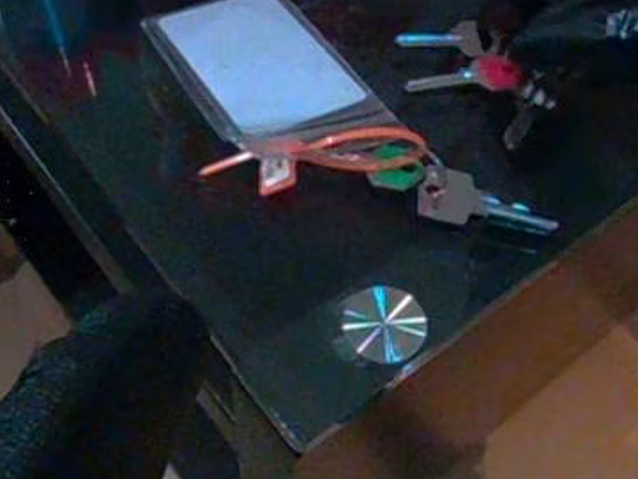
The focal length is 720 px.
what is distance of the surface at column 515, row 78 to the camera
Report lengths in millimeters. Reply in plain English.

Looking through the camera, the surface at column 515, row 78 is about 294mm away.

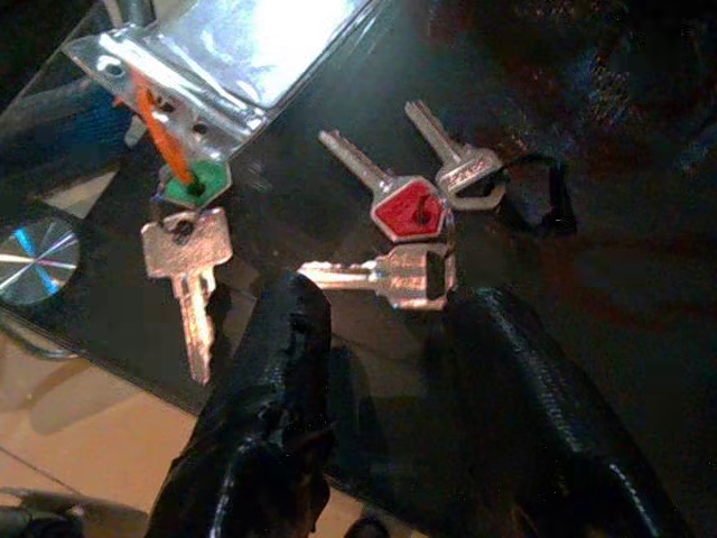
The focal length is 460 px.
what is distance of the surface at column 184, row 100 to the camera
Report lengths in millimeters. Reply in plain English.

Looking through the camera, the surface at column 184, row 100 is about 142mm away.

